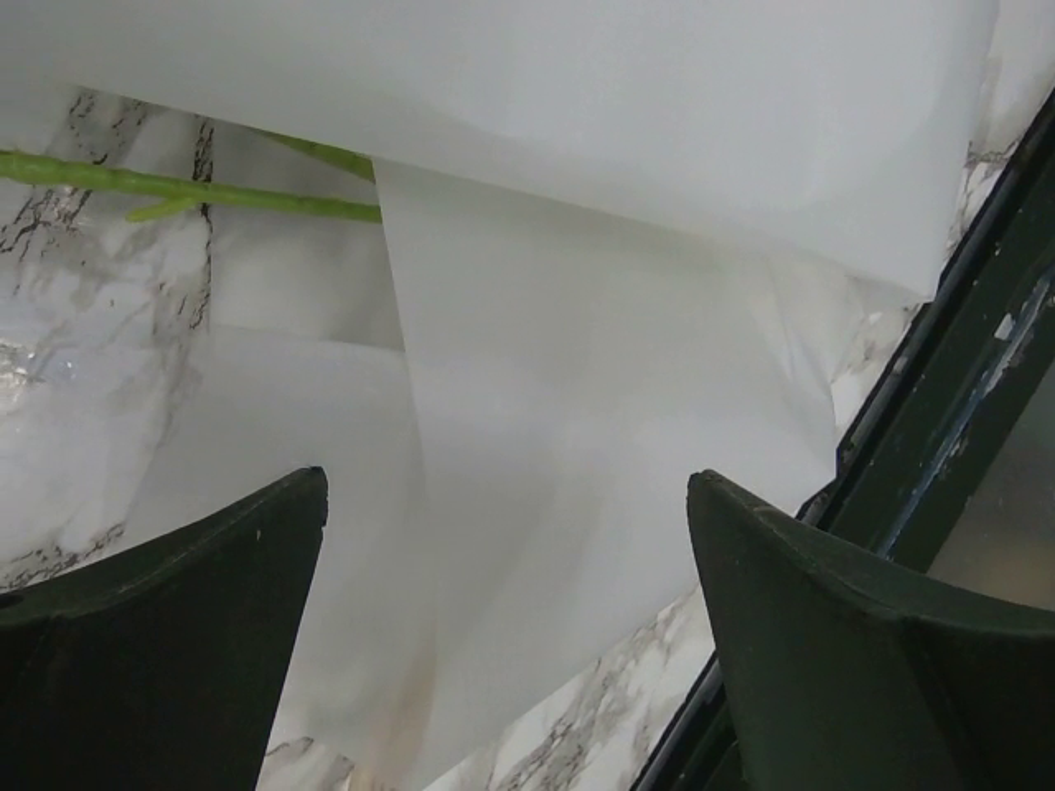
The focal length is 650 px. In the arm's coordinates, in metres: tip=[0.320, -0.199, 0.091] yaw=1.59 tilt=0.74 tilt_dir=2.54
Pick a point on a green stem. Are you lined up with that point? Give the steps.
Green stem: at (30, 168)
Where the gripper would land if lowered straight down: (406, 403)
Error right in the image ≈ -0.087 m
Error up in the image ≈ 0.071 m
Image right, in the arm's axes = (cos(yaw), sin(yaw)) = (cos(1.59), sin(1.59)) = (-0.019, 1.000)
Image up, in the arm's axes = (-sin(yaw), cos(yaw)) = (-1.000, -0.019)
Move = error right × image right + error up × image up = -0.087 × (-0.019, 1.000) + 0.071 × (-1.000, -0.019) = (-0.069, -0.088) m
New position = tip + move = (0.320, -0.199) + (-0.069, -0.088) = (0.251, -0.287) m
Length of the move = √((-0.069)² + (-0.088)²) = 0.112 m
Lined up (within 0.02 m)? 0.112 ≥ 0.02, so no
